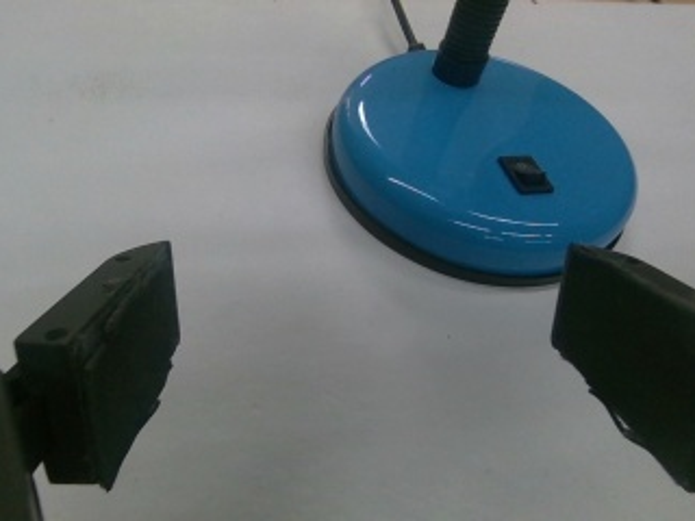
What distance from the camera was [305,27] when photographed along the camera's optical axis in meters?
0.297

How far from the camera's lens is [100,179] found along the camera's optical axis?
19.0cm

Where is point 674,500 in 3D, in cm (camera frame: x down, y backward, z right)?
(7.2, -14.7, 9.8)

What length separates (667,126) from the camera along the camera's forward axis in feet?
0.934

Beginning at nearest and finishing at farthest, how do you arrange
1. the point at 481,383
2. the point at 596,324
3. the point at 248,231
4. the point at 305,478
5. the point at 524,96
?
1. the point at 596,324
2. the point at 305,478
3. the point at 481,383
4. the point at 248,231
5. the point at 524,96

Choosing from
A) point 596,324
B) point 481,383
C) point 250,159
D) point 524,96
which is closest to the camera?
point 596,324

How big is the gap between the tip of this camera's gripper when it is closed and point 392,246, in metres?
0.080

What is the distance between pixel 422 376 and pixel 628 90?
25.7cm

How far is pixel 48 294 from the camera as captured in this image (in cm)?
15.4

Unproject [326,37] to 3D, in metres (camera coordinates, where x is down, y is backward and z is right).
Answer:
(-0.139, -0.292, -0.013)

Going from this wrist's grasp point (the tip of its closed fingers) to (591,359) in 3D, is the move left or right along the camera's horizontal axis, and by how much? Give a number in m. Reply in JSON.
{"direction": "right", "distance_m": 0.043}

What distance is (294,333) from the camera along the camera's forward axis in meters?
0.161

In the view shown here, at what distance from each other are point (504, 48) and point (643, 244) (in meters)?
0.168

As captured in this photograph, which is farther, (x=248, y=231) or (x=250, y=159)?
(x=250, y=159)

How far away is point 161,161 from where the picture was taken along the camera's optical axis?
0.663 ft

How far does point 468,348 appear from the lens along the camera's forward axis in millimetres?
169

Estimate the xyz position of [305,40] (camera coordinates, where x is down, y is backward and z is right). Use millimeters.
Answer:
(-135, -287, -26)

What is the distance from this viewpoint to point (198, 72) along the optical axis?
248 mm

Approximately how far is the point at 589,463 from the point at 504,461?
0.090 feet

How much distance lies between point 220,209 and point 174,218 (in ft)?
0.061

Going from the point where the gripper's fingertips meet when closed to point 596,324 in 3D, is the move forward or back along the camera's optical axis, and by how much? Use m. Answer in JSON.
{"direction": "back", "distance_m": 0.024}

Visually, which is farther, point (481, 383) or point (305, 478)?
point (481, 383)

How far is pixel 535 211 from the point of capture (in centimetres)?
18.5

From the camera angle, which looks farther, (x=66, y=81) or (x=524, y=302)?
(x=66, y=81)

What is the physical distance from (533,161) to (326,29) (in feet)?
0.560

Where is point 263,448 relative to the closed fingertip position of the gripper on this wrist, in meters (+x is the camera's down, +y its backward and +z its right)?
(0.047, -0.022, -0.027)

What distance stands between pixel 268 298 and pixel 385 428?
0.195ft
